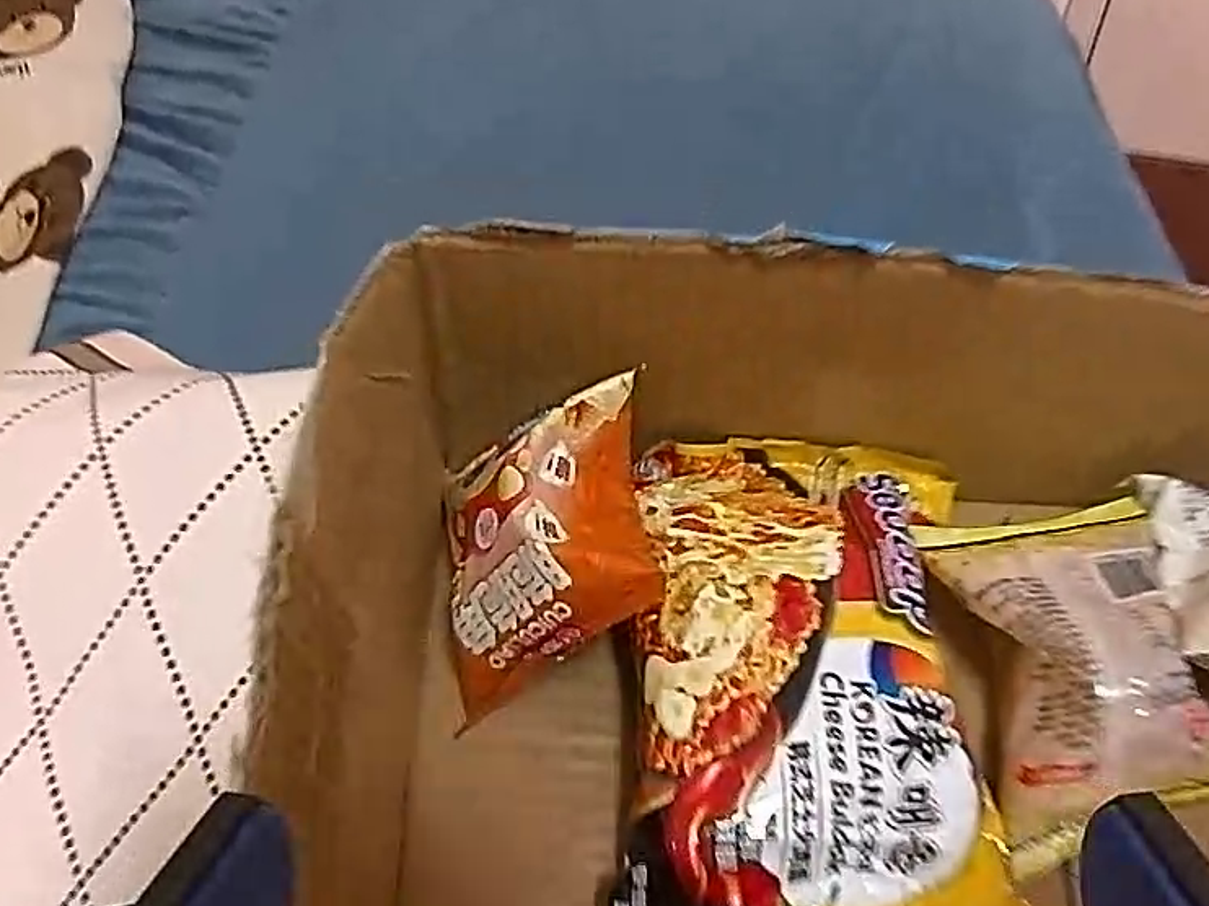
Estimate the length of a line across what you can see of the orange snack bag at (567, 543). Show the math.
Physical span ≈ 5.5 cm
Opposite edges: (449, 560), (646, 532)
Span in the image = √((646 - 449)² + (560 - 532)²) = 199 px
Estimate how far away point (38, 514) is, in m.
0.305
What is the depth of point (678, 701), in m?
0.256
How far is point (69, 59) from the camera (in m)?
0.950
